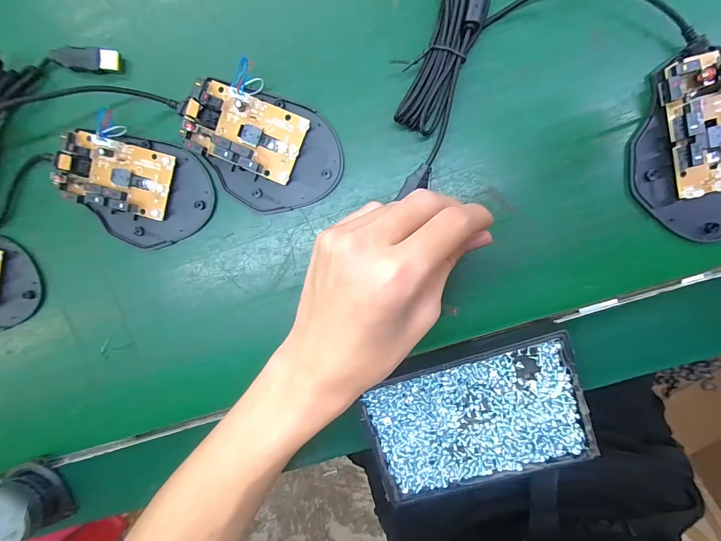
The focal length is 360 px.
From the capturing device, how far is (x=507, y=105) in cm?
22.3

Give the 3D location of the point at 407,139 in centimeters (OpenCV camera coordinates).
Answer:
(3.0, -8.4, 22.9)

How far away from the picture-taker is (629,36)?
0.702ft

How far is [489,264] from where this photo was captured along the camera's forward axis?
0.234m

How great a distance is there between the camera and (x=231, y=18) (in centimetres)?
23.0

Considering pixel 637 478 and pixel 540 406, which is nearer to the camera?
pixel 540 406

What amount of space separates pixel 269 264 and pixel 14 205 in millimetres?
188

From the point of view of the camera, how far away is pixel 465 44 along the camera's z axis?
8.30 inches

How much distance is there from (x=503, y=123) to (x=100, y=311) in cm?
30.7

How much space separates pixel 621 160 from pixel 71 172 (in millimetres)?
352

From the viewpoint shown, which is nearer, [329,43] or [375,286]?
[375,286]

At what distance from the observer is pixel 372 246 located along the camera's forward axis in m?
0.161

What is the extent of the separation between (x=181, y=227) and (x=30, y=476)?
214mm

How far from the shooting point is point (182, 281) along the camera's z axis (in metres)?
0.252

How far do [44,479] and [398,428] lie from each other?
265 mm

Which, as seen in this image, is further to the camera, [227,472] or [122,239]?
[122,239]

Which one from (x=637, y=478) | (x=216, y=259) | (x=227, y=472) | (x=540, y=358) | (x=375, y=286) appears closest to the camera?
(x=375, y=286)

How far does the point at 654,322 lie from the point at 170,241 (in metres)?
0.331

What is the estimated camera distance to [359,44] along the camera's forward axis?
0.225m

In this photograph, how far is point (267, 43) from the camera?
230 millimetres

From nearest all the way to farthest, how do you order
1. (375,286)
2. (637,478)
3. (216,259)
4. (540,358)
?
(375,286) < (540,358) < (216,259) < (637,478)

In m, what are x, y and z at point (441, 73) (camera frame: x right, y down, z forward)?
(0.048, -0.115, 0.209)

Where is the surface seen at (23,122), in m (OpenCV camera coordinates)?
(-0.234, -0.103, 0.248)
